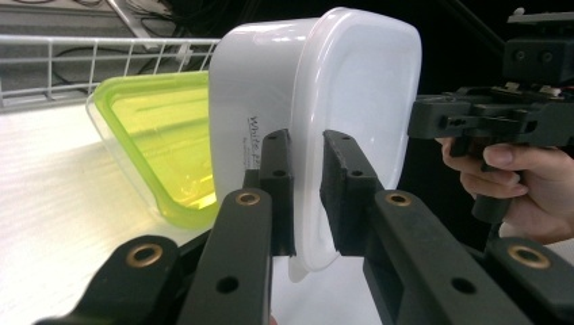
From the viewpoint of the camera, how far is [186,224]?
19.6cm

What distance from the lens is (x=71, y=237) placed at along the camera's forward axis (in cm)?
16.7

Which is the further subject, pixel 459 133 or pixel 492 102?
pixel 492 102

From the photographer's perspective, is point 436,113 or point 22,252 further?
point 436,113

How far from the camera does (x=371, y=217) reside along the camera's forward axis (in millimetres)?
75

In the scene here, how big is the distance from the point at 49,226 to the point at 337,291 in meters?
0.423

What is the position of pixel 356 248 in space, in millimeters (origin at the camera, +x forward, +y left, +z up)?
(88, -21, -26)

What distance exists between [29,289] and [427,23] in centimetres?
133.7

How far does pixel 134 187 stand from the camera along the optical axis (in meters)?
0.203

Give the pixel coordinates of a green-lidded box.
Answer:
(156, 136)

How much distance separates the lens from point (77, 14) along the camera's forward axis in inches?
57.17

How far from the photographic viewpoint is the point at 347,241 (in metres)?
0.086

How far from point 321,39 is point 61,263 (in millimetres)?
174

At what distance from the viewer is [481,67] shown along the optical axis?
1.048 metres

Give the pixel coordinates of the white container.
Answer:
(352, 102)

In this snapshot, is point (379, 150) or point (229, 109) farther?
point (379, 150)

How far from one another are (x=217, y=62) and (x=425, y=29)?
1.235m

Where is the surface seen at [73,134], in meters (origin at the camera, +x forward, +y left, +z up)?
(0.204, 0.149, 0.020)

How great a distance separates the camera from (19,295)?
142mm
